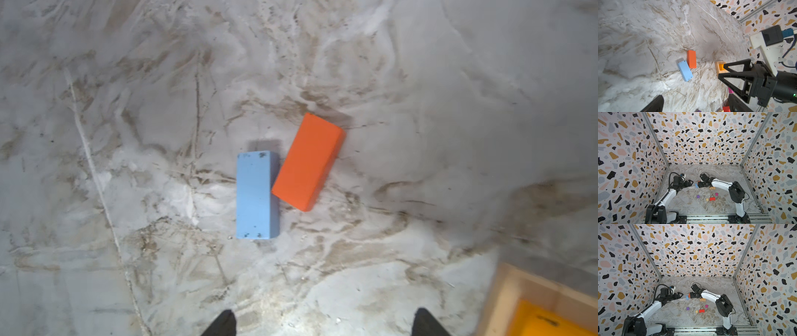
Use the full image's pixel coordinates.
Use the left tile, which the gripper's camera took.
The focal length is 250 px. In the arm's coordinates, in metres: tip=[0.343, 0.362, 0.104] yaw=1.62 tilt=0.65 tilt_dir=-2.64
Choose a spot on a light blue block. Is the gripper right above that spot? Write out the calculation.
Light blue block: at (257, 194)
Spot straight below the gripper: (359, 270)
Gap right in the picture ≈ -0.071 m
Gap up in the picture ≈ 0.051 m
Picture right, in the arm's axes = (cos(yaw), sin(yaw)) = (cos(1.62), sin(1.62)) = (-0.049, 0.999)
Picture up, in the arm's axes = (-sin(yaw), cos(yaw)) = (-0.999, -0.049)
Move = gap right × picture right + gap up × picture up = -0.071 × (-0.049, 0.999) + 0.051 × (-0.999, -0.049) = (-0.047, -0.073) m
Target = tip + move = (0.343, 0.362) + (-0.047, -0.073) = (0.296, 0.289) m
Length of the move = √((-0.047)² + (-0.073)²) = 0.087 m
Lined up (within 0.02 m)? 0.087 ≥ 0.02, so no
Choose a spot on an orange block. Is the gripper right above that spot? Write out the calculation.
Orange block: at (308, 162)
Spot straight below the gripper: (359, 270)
Gap right in the picture ≈ -0.031 m
Gap up in the picture ≈ 0.071 m
Picture right, in the arm's axes = (cos(yaw), sin(yaw)) = (cos(1.62), sin(1.62)) = (-0.049, 0.999)
Picture up, in the arm's axes = (-sin(yaw), cos(yaw)) = (-0.999, -0.049)
Move = gap right × picture right + gap up × picture up = -0.031 × (-0.049, 0.999) + 0.071 × (-0.999, -0.049) = (-0.069, -0.034) m
Target = tip + move = (0.343, 0.362) + (-0.069, -0.034) = (0.274, 0.328) m
Length of the move = √((-0.069)² + (-0.034)²) = 0.077 m
Lined up (within 0.02 m)? 0.077 ≥ 0.02, so no
